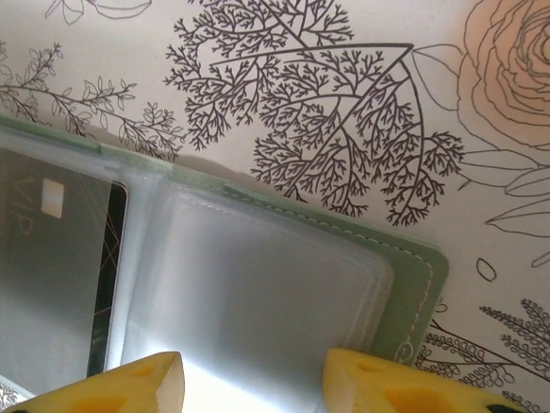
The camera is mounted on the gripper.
Query: Tell me if the sleeved card at (50, 274) is on the right or left side of the gripper as shown in the photo.
(1) right
(2) left
Result: (2) left
Query: Should the card holder at (413, 293) go left or right if it is to be horizontally centred in this photo?
(1) right
(2) left
Result: (2) left
Query: When the card holder at (413, 293) is moved over to the sleeved card at (50, 274), does it end up farther from the camera or closer to it?
(1) closer
(2) farther
Result: (2) farther
